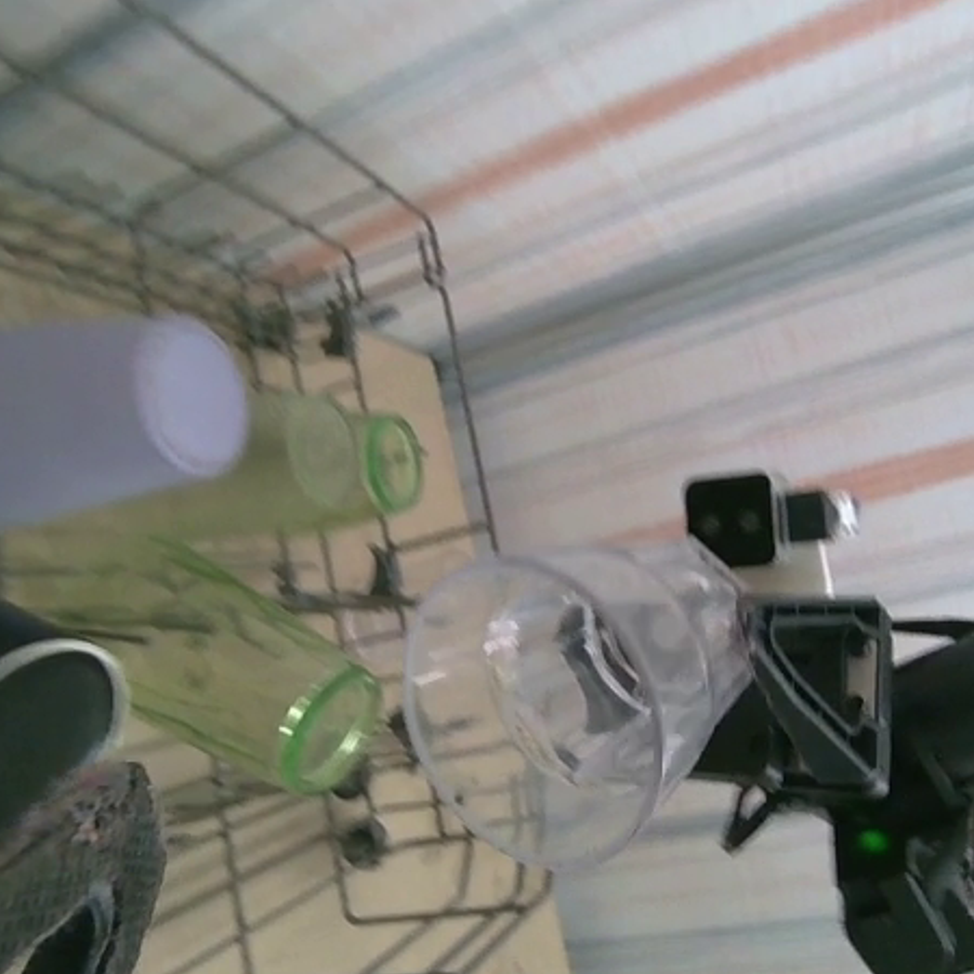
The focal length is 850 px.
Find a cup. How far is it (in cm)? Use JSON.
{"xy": [574, 676], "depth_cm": 24.3}
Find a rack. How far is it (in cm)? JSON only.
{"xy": [35, 247], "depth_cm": 47.6}
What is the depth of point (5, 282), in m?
0.45
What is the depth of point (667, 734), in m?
0.21
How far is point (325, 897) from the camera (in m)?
0.56
